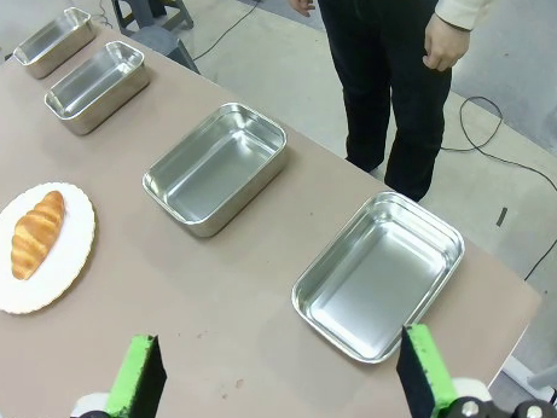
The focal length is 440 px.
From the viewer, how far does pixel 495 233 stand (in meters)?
1.45

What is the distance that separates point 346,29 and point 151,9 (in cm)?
169.5

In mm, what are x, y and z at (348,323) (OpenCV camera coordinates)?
(82, 132, 489)

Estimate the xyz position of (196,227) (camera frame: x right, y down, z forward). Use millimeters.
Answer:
(-102, 23, 536)

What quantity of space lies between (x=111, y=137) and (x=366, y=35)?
64.3 cm

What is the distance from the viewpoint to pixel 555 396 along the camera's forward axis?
1.09 m

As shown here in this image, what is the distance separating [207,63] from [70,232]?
1.77 metres

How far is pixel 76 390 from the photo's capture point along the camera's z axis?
0.48m

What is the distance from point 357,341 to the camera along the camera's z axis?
47.5 centimetres

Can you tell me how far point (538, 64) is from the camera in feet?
6.10

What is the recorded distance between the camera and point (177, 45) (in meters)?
1.56

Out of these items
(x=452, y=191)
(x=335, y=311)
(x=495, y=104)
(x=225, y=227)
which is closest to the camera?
(x=335, y=311)

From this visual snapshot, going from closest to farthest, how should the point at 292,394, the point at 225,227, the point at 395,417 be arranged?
the point at 395,417 → the point at 292,394 → the point at 225,227

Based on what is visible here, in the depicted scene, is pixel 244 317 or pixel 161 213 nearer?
pixel 244 317

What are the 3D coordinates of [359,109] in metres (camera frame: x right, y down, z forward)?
(0.248, -0.305, 1.297)

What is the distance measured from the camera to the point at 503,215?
1483 millimetres

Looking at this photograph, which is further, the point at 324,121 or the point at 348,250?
the point at 324,121

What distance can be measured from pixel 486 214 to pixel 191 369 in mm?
1352

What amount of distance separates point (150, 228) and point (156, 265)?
0.06 metres

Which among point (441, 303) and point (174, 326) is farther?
point (174, 326)

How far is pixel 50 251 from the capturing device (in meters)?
0.59

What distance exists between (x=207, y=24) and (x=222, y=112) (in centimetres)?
201.8

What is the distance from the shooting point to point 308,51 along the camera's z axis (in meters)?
2.11
